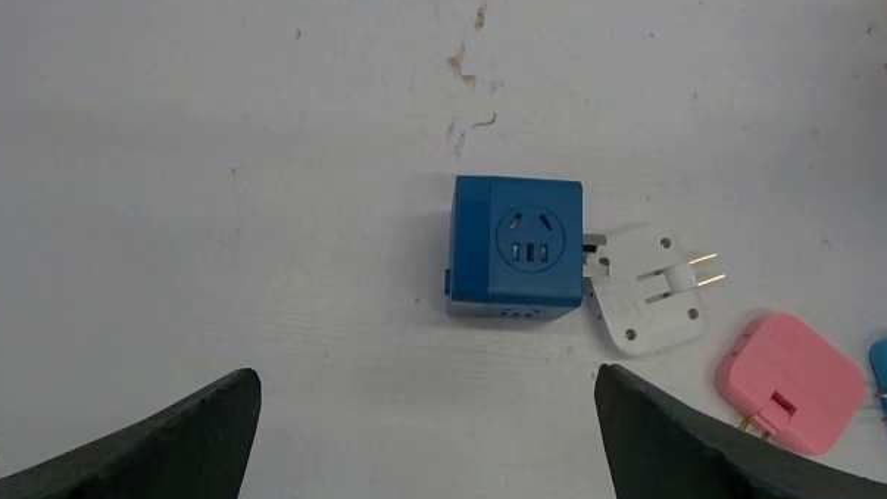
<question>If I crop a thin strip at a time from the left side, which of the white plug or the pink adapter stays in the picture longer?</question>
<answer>the pink adapter</answer>
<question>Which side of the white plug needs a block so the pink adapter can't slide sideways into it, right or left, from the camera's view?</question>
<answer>right</answer>
